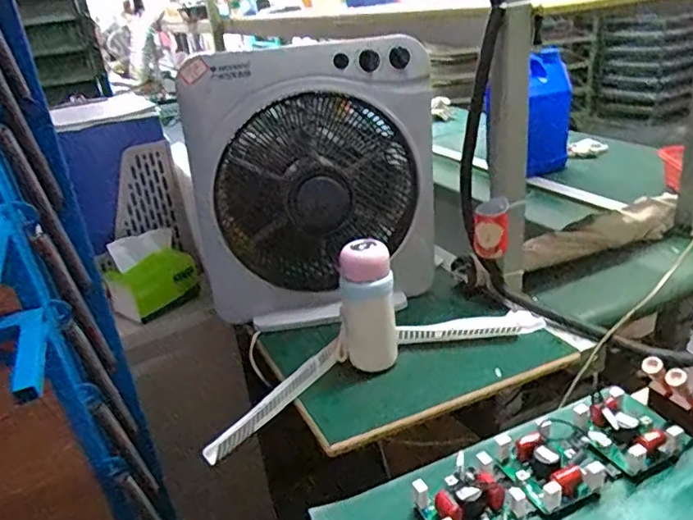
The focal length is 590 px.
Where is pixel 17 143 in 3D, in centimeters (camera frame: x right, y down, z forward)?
(-39.4, -13.9, 70.2)

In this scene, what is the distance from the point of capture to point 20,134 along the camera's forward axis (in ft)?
2.238

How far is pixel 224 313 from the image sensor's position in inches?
42.95

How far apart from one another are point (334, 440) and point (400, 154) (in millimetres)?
514

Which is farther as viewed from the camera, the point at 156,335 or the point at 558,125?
the point at 558,125

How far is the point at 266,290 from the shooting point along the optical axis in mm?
1053

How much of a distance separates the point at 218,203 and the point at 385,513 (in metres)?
0.542

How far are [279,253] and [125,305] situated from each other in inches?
11.99

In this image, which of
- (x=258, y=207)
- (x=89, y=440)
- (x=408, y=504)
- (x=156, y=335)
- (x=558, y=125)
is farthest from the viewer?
(x=558, y=125)

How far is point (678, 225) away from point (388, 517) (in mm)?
910

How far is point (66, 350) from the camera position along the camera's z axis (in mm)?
722

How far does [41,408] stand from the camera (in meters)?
0.721

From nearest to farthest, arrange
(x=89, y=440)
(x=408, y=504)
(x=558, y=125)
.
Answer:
(x=408, y=504), (x=89, y=440), (x=558, y=125)

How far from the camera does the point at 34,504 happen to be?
82.0 cm

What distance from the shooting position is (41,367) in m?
0.672

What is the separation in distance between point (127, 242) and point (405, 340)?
1.786 feet

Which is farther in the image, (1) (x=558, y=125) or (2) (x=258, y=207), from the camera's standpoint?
(1) (x=558, y=125)

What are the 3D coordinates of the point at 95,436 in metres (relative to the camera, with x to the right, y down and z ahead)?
(-0.340, 0.239, 0.794)

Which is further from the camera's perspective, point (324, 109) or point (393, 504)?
point (324, 109)

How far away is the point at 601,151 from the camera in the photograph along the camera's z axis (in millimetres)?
1726

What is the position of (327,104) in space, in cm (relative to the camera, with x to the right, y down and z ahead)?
(-3.1, -25.1, 94.8)

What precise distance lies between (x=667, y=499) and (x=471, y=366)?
295mm

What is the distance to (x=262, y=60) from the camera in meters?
0.839
